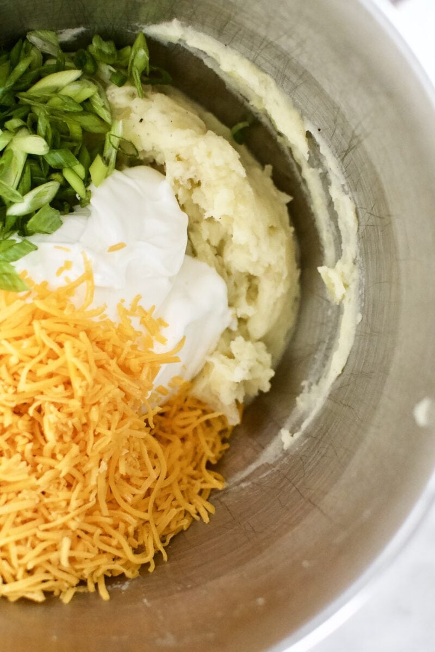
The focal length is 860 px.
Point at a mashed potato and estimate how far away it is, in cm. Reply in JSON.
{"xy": [222, 234], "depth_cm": 34.1}
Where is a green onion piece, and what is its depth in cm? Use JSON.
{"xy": [139, 62], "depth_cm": 32.8}
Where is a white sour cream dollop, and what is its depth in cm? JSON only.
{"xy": [140, 263], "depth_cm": 32.2}
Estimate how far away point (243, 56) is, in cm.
32.3
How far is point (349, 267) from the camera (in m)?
0.337
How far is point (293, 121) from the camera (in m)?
0.330
